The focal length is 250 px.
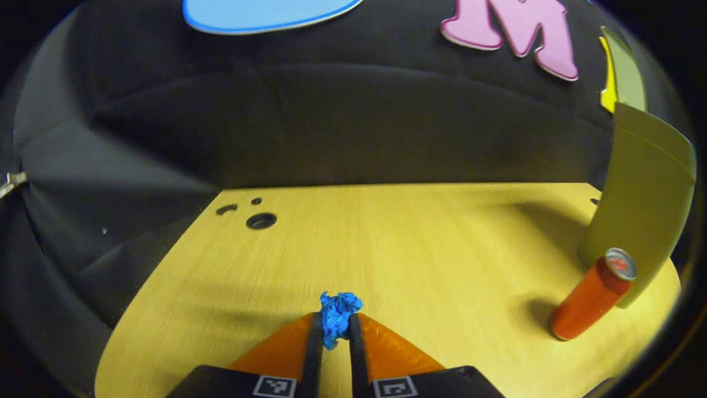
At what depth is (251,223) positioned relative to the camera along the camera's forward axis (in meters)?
0.384

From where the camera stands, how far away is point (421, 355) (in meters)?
0.083

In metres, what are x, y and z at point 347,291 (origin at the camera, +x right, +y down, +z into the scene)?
(-0.006, 0.120, 0.260)

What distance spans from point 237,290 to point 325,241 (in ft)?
0.487

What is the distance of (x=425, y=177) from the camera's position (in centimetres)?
49.5

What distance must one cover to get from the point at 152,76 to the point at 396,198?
21.49 inches

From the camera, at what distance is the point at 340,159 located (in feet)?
1.469

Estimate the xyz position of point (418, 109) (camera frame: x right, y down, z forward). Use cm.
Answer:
(11.3, -17.4, 38.2)

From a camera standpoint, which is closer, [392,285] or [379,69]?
[392,285]

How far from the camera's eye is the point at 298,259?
1.014ft

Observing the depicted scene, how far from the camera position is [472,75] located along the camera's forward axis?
0.333 metres

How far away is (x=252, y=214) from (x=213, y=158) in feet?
0.499

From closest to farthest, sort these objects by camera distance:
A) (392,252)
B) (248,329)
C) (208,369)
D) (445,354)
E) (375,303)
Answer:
(208,369)
(445,354)
(248,329)
(375,303)
(392,252)

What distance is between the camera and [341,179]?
1.582 ft

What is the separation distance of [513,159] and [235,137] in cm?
58.3

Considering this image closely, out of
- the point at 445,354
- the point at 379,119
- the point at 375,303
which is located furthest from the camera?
the point at 379,119

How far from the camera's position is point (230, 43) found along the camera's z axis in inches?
10.65

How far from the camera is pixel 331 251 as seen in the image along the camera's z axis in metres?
0.324

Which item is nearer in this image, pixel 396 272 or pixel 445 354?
pixel 445 354

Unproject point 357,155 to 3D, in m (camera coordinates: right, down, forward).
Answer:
(0.008, -0.092, 0.446)

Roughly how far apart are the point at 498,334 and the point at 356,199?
1.164 ft

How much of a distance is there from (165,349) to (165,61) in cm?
49.3

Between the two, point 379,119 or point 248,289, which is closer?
point 248,289
